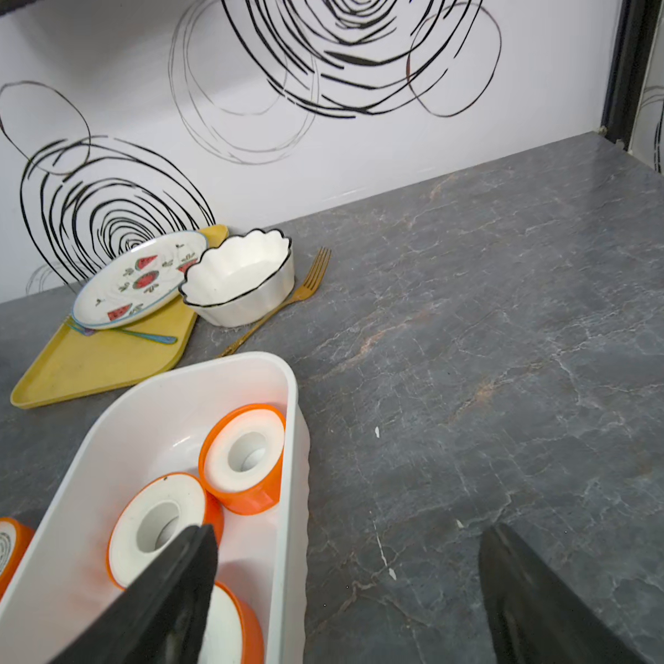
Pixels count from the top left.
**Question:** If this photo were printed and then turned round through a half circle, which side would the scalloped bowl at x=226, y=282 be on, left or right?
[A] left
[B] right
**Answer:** B

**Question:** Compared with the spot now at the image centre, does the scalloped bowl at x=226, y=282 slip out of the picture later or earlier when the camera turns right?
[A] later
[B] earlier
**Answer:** B

